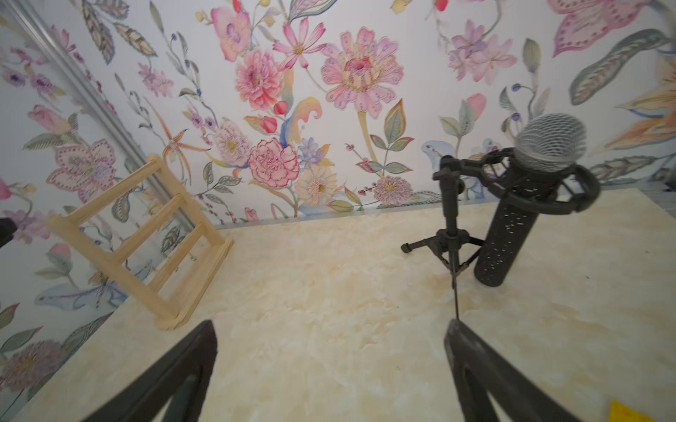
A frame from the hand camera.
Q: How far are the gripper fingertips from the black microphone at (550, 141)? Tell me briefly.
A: The Euclidean distance from the gripper fingertips to the black microphone at (550, 141) is 0.259 meters.
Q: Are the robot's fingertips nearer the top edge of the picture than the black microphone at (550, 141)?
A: No.
